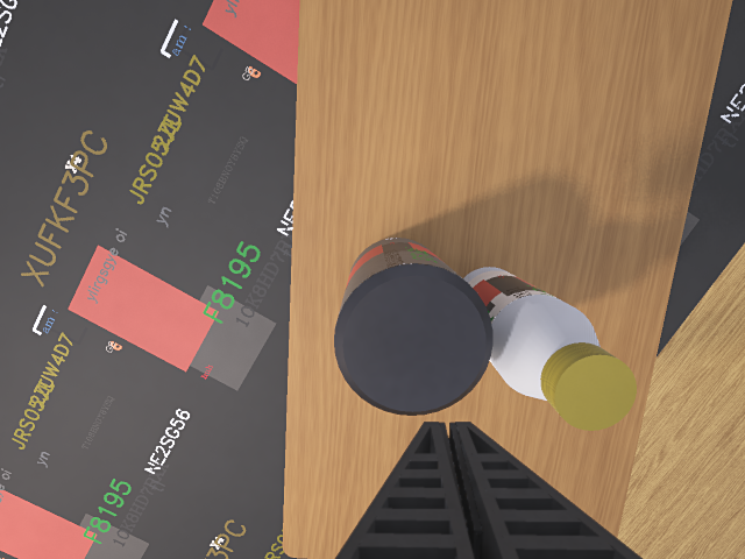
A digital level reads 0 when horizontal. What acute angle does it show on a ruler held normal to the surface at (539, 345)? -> 21 deg
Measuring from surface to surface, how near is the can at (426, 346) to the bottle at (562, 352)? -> 0.9 centimetres
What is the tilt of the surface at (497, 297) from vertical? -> 0 deg
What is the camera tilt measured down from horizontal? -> 79 deg
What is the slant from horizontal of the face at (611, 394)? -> 0 deg
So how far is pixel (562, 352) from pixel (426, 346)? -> 5.2 centimetres
